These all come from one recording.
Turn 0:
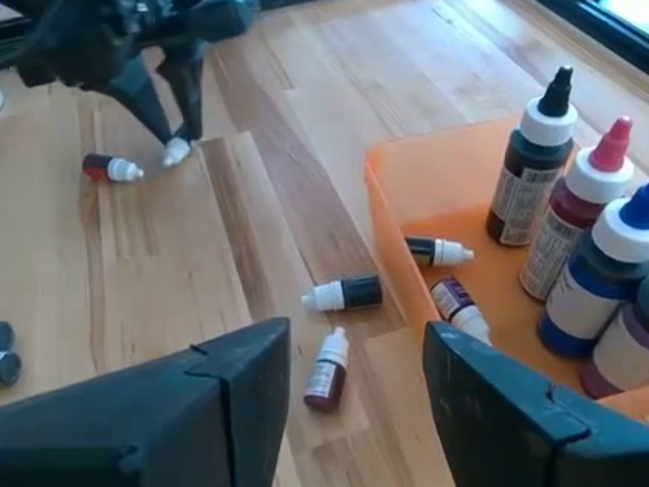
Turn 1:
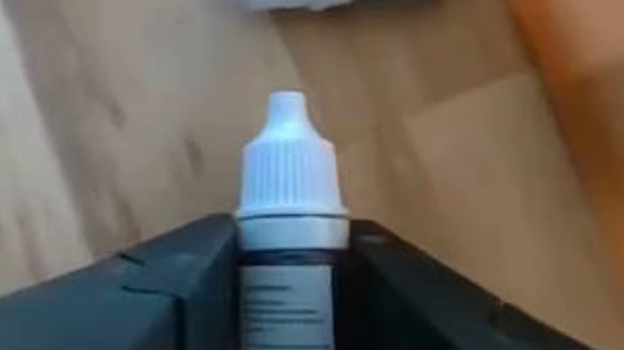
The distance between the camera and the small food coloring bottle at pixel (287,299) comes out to 9.3cm.
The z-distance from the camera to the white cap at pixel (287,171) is 9.7cm.
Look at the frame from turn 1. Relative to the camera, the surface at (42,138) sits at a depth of 10.5cm.
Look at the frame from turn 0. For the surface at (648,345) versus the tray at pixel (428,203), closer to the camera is the surface at (648,345).
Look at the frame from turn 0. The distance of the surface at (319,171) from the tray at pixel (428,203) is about 9.4cm.
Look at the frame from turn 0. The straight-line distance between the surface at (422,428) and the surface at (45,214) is 31.6cm.
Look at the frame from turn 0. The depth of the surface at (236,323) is 30.9cm.
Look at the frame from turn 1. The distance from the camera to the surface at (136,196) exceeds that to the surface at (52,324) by 4.8cm.
